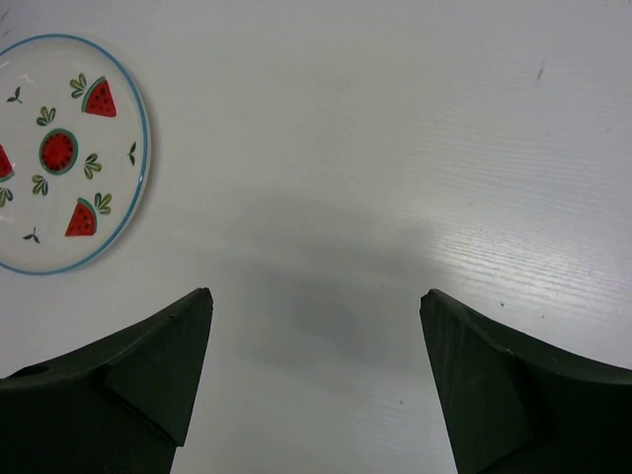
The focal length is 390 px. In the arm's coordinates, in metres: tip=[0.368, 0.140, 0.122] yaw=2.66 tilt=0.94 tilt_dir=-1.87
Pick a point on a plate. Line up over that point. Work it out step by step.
Plate: pixel (73, 118)
Where the gripper would land: (361, 284)
Error right in the picture ≈ -0.244 m
Error up in the picture ≈ 0.141 m
Picture right, in the arm's axes = (cos(yaw), sin(yaw)) = (cos(2.66), sin(2.66)) = (-0.886, 0.463)
Picture up, in the arm's axes = (-sin(yaw), cos(yaw)) = (-0.463, -0.886)
Move = error right × picture right + error up × picture up = -0.244 × (-0.886, 0.463) + 0.141 × (-0.463, -0.886) = (0.151, -0.238) m
Goal = tip + move = (0.368, 0.140) + (0.151, -0.238) = (0.519, -0.098) m
Distance to move = √(0.151² + (-0.238)²) = 0.282 m
Lined up to begin with (within 0.02 m)? 0.282 ≥ 0.02, so no
